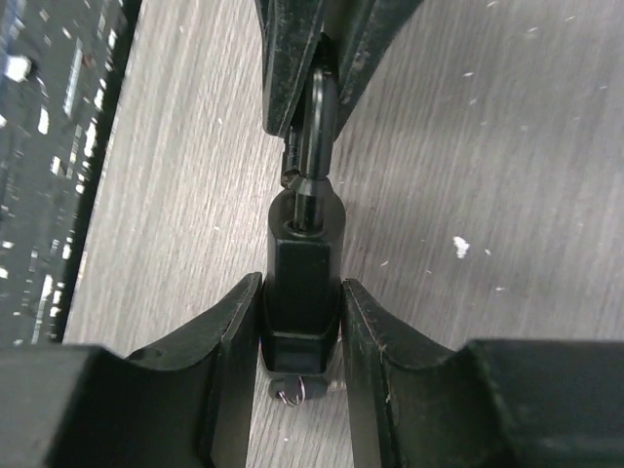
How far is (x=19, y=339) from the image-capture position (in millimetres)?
215

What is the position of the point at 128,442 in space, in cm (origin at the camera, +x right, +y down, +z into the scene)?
(-2.2, 2.5, 4.6)

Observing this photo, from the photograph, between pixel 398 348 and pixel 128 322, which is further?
pixel 128 322

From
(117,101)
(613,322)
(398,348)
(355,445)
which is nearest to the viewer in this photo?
(398,348)

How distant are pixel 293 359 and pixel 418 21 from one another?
0.553 ft

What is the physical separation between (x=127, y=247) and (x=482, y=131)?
0.630 ft

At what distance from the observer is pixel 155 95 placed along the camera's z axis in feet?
0.664

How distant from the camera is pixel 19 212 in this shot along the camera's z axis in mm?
213

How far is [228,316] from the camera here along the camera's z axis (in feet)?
0.329

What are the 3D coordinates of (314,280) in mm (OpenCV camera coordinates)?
(2, 12, 114)

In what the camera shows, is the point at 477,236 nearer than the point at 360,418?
No

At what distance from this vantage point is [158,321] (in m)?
0.206

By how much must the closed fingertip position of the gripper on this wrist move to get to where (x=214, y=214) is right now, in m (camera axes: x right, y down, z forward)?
(-0.046, -0.030, 0.051)

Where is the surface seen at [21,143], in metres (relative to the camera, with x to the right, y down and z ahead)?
(-0.159, -0.053, 0.211)

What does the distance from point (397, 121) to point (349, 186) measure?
4.0 centimetres

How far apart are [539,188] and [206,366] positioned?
0.586 ft

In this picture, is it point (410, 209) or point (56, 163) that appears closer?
point (410, 209)

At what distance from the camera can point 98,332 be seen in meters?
0.210

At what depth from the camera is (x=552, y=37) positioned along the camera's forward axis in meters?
0.179

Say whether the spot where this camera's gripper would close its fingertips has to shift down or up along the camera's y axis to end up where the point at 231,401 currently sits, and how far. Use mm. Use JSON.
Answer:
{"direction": "down", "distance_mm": 20}

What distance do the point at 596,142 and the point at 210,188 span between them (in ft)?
0.621

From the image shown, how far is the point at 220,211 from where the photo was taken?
0.200 metres

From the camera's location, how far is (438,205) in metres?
0.188

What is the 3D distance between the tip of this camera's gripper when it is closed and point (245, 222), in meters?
0.063

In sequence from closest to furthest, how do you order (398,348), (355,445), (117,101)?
1. (398,348)
2. (355,445)
3. (117,101)

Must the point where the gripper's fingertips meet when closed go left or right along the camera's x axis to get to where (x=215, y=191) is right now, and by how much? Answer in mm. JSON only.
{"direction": "left", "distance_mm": 45}

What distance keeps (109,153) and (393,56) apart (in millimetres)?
157
